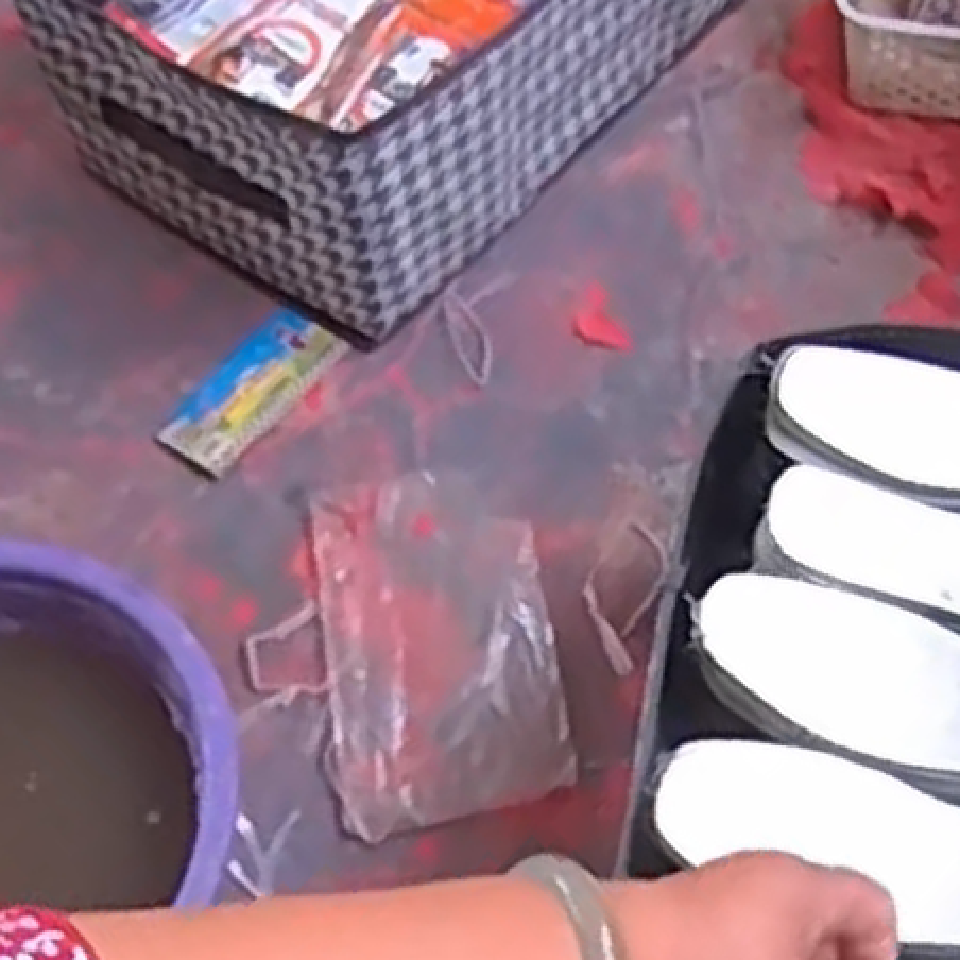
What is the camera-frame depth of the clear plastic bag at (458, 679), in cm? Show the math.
Edges: (399, 476), (460, 818)
Physical size across the line of sight ~ 19.8 cm
Size in the image = sqrt((460 - 399)**2 + (818 - 476)**2) = 347 px
Focal length ~ 1510 px
Distance = focal length * physical size / size in the image = 1510 * 19.8 / 347 = 86.2 cm
